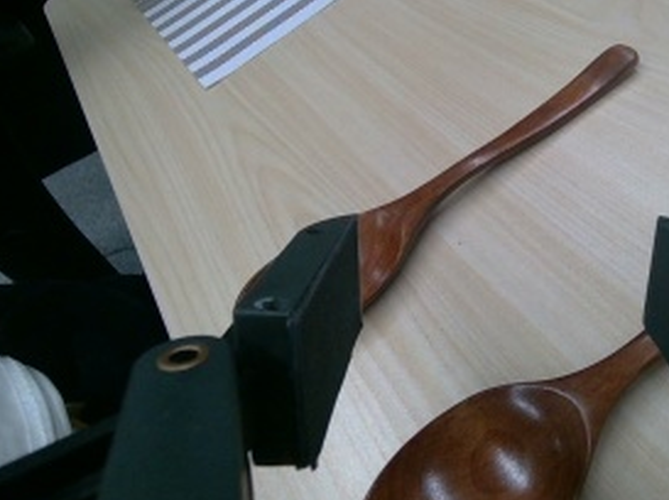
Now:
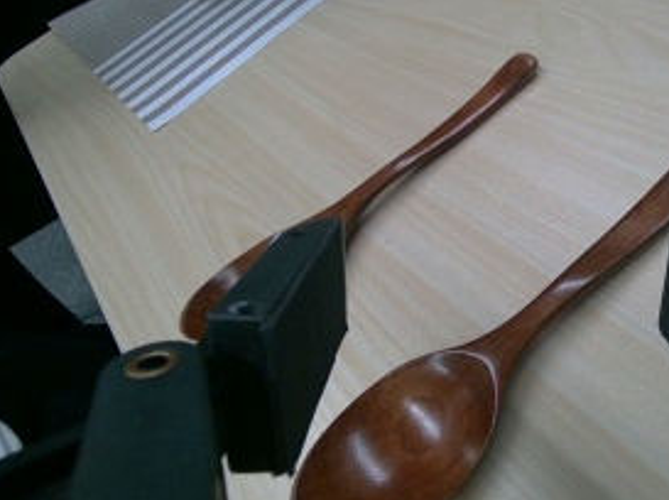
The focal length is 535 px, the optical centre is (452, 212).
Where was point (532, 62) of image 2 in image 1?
[632, 57]
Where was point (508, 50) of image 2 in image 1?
[601, 38]
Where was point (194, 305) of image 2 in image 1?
[244, 289]
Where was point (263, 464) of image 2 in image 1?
on the gripper
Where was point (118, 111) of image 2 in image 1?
[169, 61]
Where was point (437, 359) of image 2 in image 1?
[519, 391]
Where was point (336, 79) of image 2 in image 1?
[406, 51]
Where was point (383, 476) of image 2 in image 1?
out of view
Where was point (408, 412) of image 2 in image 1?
[481, 445]
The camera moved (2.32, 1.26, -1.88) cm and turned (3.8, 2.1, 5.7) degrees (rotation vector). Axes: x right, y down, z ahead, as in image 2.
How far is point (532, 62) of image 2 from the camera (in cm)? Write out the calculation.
In image 1: (632, 57)
Lens distortion: small
Corrected for the turn = (632, 57) rotated by (-3.8, -2.1, -5.7) degrees = (593, 81)
Shift in x = 593 - 532 = 61 px
Pixels from centre = 593 - 452 = 141 px
Depth = (focal length × move right - pixels from centre × move ahead) / shift = (535 × 2.32 - 141 × (-1.88)) / 61 = (1241.2 - (-265.08)) / 61 = 1506.28 / 61 = 24.7 cm
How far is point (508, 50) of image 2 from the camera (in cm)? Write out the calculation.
In image 1: (601, 38)
Lens distortion: small
Corrected for the turn = (601, 38) rotated by (-3.8, -2.1, -5.7) degrees = (562, 65)
Shift in x = 562 - 508 = 54 px
Pixels from centre = 562 - 452 = 110 px
Depth = (focal length × move right - pixels from centre × move ahead) / shift = (535 × 2.32 - 110 × (-1.88)) / 54 = (1241.2 - (-206.8)) / 54 = 1448 / 54 = 26.8 cm
